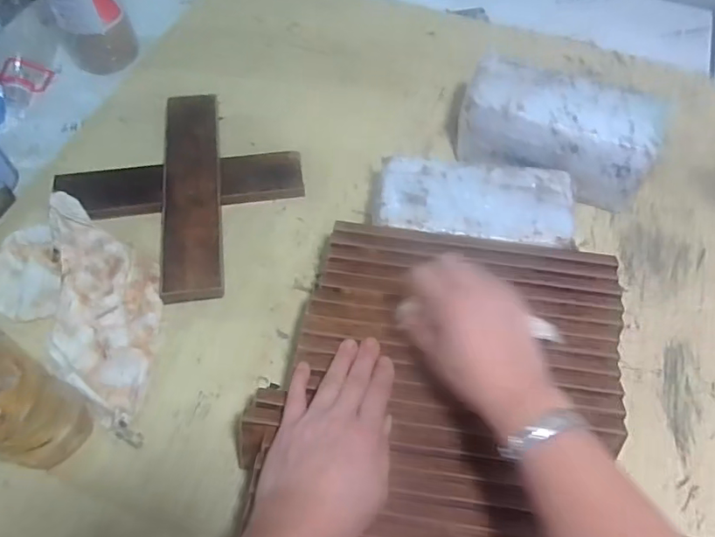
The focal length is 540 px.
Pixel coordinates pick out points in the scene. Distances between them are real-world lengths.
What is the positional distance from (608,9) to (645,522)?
2.854 ft

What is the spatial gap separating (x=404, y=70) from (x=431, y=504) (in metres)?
0.57

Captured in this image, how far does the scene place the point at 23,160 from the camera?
66.1 centimetres

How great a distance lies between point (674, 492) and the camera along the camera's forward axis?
0.48 metres

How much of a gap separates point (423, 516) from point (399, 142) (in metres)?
0.45

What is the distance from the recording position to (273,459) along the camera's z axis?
40.6cm

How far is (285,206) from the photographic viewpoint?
2.058 feet

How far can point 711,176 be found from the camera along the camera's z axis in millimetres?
681

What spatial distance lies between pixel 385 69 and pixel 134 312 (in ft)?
1.56

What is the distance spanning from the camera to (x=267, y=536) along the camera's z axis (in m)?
0.35

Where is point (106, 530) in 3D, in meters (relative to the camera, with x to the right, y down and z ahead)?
(-0.211, 0.219, 0.453)

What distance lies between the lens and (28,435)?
404 mm

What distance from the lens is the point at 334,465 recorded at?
0.39m

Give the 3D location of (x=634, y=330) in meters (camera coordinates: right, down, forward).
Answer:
(0.287, 0.064, 0.561)

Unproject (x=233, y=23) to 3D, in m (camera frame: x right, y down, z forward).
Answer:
(-0.176, -0.349, 0.769)

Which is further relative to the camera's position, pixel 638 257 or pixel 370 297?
pixel 638 257

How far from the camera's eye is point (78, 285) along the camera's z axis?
523 millimetres

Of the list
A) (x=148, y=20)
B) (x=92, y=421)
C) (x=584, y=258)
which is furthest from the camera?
(x=148, y=20)

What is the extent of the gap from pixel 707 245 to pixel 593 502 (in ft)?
1.47

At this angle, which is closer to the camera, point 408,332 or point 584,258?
point 408,332

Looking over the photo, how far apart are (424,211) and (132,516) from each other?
1.270 feet

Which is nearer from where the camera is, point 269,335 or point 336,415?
point 336,415

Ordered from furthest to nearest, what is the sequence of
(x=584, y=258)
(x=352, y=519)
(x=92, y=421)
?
(x=584, y=258), (x=92, y=421), (x=352, y=519)
